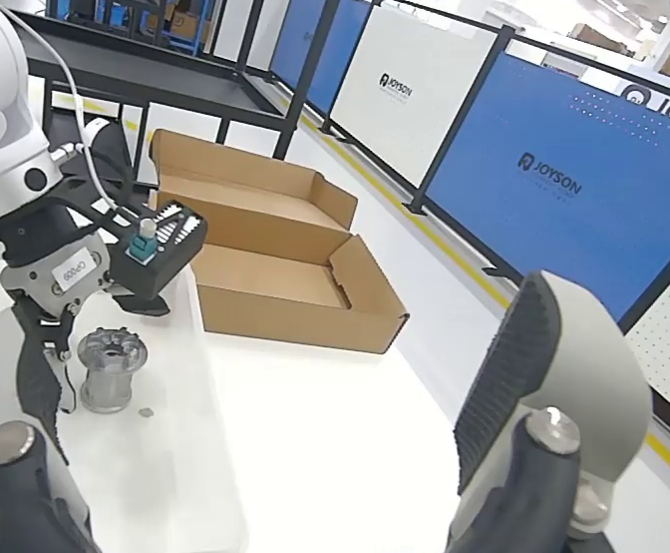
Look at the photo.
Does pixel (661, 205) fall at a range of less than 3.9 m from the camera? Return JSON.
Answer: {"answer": true}
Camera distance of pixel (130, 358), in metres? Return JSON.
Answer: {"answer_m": 0.388}
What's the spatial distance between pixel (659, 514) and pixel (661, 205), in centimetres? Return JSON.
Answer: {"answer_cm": 117.6}
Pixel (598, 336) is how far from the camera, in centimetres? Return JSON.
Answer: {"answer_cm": 8.5}
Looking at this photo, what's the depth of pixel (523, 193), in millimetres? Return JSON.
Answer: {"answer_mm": 2507}
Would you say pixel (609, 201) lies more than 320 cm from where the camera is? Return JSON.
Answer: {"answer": false}
